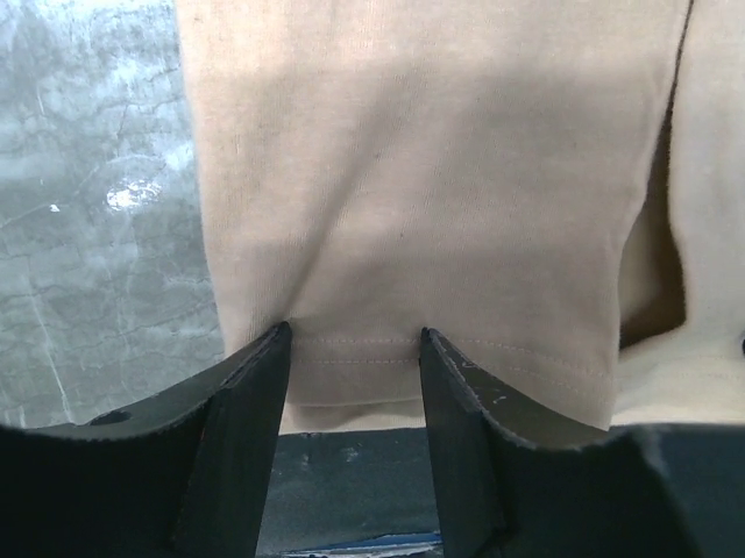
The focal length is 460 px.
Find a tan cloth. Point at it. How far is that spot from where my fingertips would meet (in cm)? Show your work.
Where the fingertips would meet: pixel (352, 336), depth ≈ 14.9 cm
Tan cloth: pixel (417, 163), depth ≈ 12.9 cm
Forward = object depth - fingertip depth = 12.9 - 14.9 = -2.0 cm
Right of the fingertips ≈ 1.9 cm
Down from the fingertips ≈ -5.1 cm
Distance = sqrt(forward^2 + right^2 + down^2) = sqrt((-2.0)^2 + 1.9^2 + (-5.1)^2) = 5.8 cm
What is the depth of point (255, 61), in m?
0.12
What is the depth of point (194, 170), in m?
0.13
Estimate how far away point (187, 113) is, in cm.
12.3
